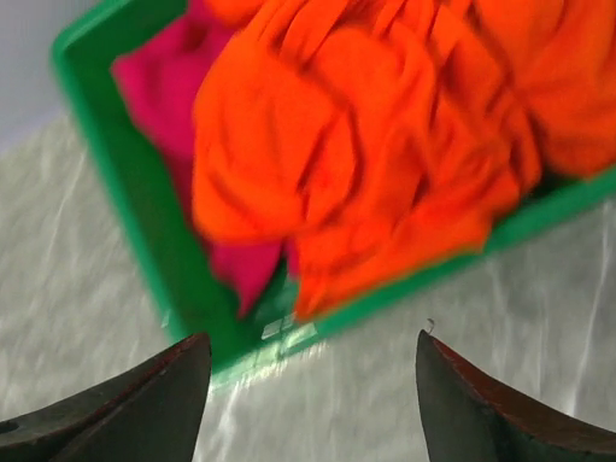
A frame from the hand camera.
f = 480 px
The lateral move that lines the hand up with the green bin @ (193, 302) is 8.0 cm left.
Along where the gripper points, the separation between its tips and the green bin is 10.1 cm.
